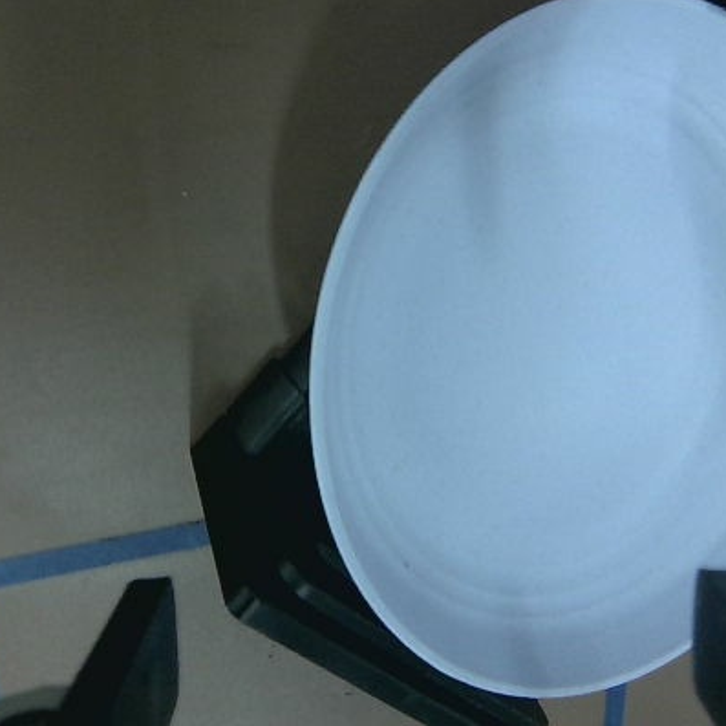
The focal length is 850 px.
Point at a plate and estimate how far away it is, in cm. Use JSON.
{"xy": [595, 309], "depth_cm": 28.1}
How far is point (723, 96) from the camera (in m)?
0.26
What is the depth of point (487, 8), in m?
0.26
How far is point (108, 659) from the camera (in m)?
0.12
